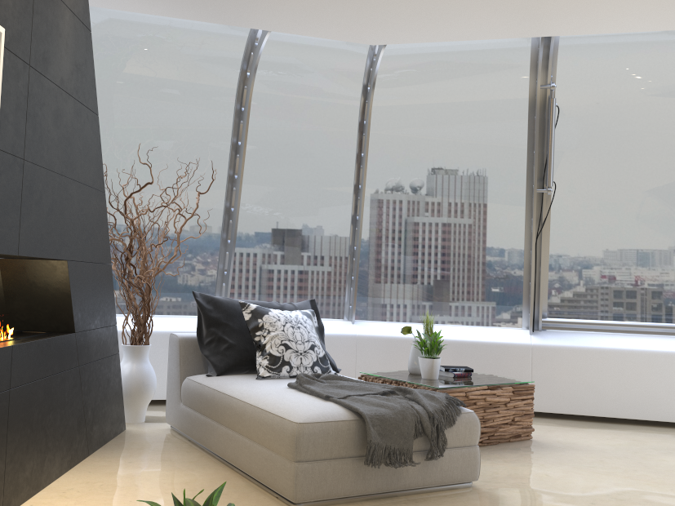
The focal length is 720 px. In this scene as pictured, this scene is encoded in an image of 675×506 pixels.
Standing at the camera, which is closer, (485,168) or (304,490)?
(304,490)

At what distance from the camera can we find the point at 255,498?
3633 mm

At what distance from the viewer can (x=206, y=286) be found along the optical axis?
21.9ft

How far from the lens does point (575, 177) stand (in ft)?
21.2

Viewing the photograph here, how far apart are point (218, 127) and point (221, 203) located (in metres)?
0.68

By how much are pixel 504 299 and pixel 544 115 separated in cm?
172

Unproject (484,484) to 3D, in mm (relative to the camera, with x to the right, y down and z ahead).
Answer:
(817, 1290, 4100)

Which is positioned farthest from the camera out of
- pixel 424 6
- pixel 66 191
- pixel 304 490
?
pixel 424 6

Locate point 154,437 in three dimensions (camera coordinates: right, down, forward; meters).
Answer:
(-1.25, 1.25, 4.91)

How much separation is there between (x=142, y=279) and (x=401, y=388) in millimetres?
2269

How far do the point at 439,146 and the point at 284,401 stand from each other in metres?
3.50

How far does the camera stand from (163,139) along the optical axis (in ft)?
20.4

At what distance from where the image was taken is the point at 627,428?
6.04m

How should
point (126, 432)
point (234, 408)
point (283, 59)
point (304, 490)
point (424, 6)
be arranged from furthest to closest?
1. point (283, 59)
2. point (126, 432)
3. point (424, 6)
4. point (234, 408)
5. point (304, 490)

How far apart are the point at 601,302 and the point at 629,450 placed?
5.86ft

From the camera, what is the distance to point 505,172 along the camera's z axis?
6578 mm

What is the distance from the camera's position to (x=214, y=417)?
439 centimetres

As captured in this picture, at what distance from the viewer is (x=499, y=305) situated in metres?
6.88

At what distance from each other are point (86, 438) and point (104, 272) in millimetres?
1000

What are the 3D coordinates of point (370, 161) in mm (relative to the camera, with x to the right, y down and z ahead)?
(306, -865, 6818)

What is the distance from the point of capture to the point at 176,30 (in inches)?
229

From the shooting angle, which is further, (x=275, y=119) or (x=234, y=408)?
(x=275, y=119)
